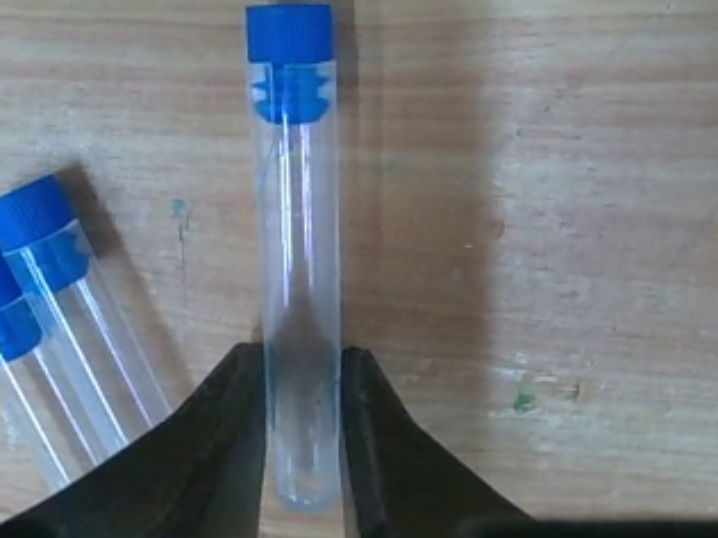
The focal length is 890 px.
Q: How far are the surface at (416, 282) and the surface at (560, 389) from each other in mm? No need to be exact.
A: roughly 31 mm
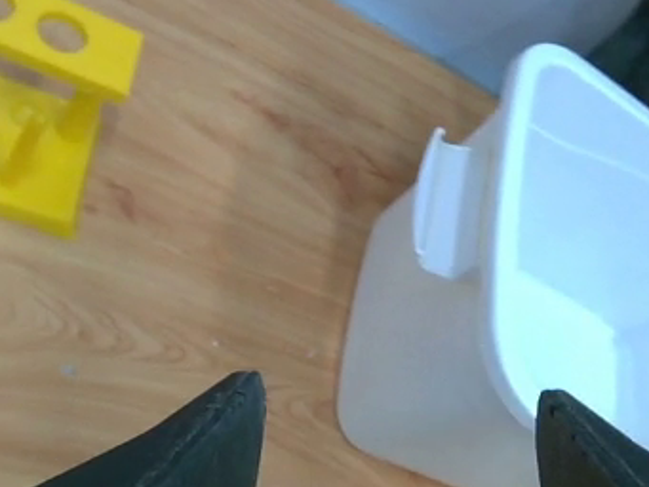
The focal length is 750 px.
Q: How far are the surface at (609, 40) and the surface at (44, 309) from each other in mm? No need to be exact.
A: roughly 426 mm
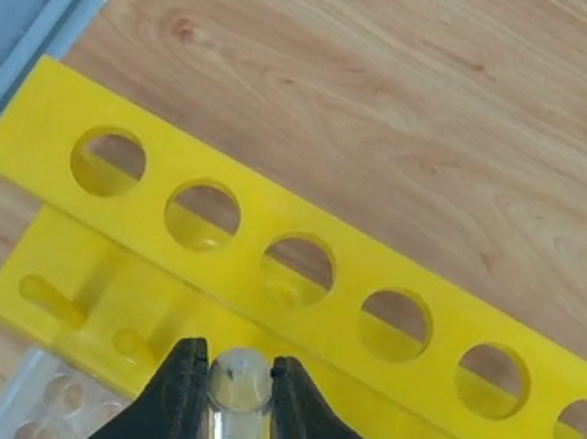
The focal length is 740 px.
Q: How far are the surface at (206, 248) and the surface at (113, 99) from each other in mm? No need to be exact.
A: roughly 52 mm
